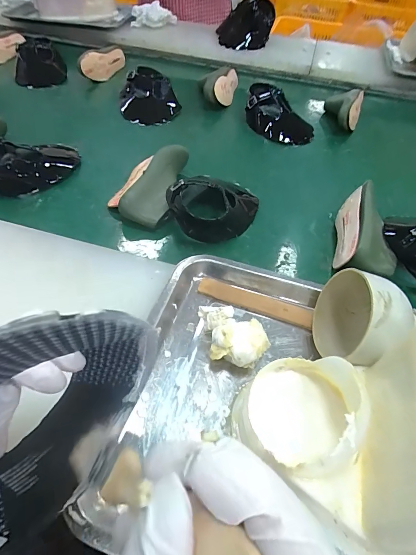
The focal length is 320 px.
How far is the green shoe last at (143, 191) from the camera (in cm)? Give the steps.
Edge pixels: (185, 147), (128, 220)
Actual size: about 15.9 cm
Size in pixels = sqrt((185 - 128)^2 + (220 - 147)^2) = 93 px
Depth = focal length * actual size / size in pixels = 320 * 15.9 / 93 = 54.7 cm
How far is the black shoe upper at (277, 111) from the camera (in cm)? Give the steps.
Edge pixels: (251, 84), (303, 145)
Actual size: about 17.8 cm
Size in pixels = sqrt((303 - 251)^2 + (145 - 84)^2) = 80 px
Depth = focal length * actual size / size in pixels = 320 * 17.8 / 80 = 71.2 cm
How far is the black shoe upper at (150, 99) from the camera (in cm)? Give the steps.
Edge pixels: (119, 107), (181, 107)
Actual size: about 14.6 cm
Size in pixels = 181 - 119 = 62 px
Depth = focal length * actual size / size in pixels = 320 * 14.6 / 62 = 75.4 cm
